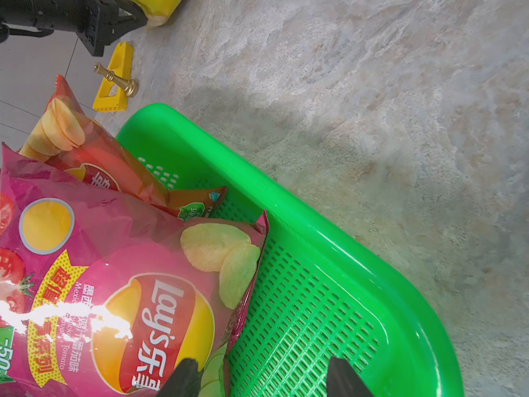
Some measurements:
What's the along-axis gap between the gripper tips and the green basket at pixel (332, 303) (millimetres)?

Roughly 131 mm.

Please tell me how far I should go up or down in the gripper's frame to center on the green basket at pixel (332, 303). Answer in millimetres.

It's 95 mm down in the gripper's frame.

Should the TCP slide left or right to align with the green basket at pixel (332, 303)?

Hmm, right.

